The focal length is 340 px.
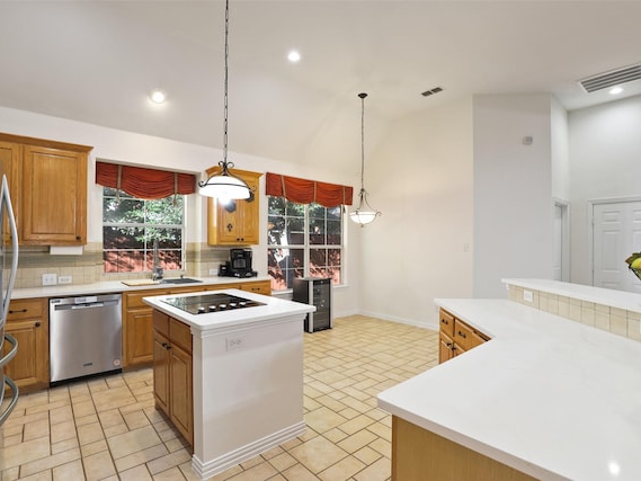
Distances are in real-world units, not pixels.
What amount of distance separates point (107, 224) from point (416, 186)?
4.62 m

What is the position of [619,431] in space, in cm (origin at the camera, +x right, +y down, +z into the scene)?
(79, 51, 91)

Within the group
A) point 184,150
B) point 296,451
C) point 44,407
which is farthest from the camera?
point 184,150

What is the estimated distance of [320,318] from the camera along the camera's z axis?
5.55m

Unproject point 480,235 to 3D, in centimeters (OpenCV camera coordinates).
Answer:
(234, -7, 499)

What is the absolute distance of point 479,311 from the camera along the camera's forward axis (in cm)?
249

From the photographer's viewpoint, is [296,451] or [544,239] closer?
[296,451]

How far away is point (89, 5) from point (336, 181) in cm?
429

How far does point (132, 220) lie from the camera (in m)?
4.44

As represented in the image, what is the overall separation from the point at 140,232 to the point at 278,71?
2763mm

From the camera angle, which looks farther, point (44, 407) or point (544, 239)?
point (544, 239)

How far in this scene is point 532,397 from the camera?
3.66ft

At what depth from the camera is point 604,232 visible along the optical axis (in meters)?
5.35

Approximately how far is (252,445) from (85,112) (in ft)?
12.8

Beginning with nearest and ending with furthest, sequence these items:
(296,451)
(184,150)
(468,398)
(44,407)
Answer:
1. (468,398)
2. (296,451)
3. (44,407)
4. (184,150)

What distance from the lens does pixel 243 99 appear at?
14.5ft

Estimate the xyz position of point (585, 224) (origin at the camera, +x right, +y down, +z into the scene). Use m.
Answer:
(4.28, -0.26, 5.52)

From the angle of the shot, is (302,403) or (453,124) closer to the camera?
(302,403)

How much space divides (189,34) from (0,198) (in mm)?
2560

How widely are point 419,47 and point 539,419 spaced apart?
383cm

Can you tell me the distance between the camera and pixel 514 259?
4871 mm

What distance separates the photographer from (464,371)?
1.34 meters

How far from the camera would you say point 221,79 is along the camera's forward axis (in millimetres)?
4072
